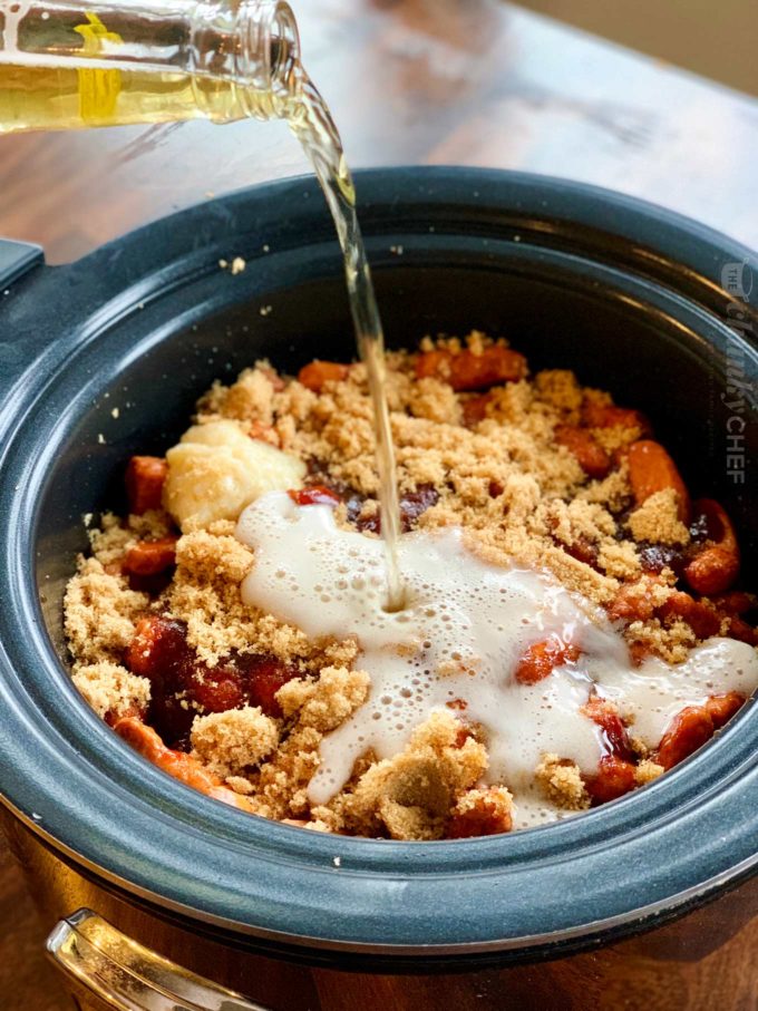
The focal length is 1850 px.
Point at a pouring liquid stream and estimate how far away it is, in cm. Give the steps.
Pixel: (363, 303)
Edge pixels: (301, 71), (404, 602)
Size in pixels = sqrt((404 - 301)^2 + (602 - 71)^2) = 541 px
Physical size: about 14.0 cm
Depth = focal length * physical size / size in pixels = 1850 * 14.0 / 541 = 47.9 cm
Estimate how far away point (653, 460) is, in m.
0.507
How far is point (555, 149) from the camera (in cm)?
64.8
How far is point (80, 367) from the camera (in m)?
0.483
